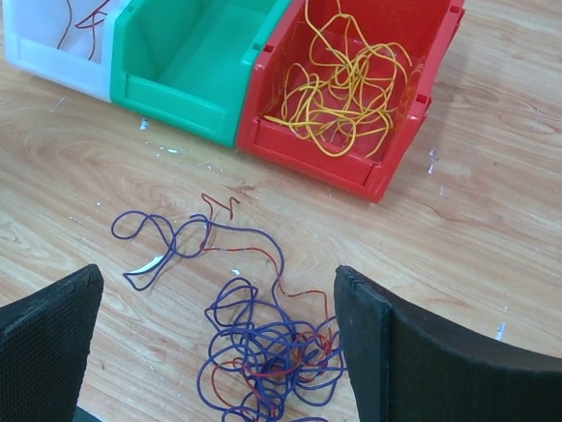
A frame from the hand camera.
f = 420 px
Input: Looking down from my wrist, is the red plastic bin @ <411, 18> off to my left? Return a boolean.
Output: false
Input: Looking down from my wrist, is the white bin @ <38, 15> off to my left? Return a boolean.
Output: true
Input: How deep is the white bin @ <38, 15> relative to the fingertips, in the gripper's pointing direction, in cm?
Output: 32.0 cm
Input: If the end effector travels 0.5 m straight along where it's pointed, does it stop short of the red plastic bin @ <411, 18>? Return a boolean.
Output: false
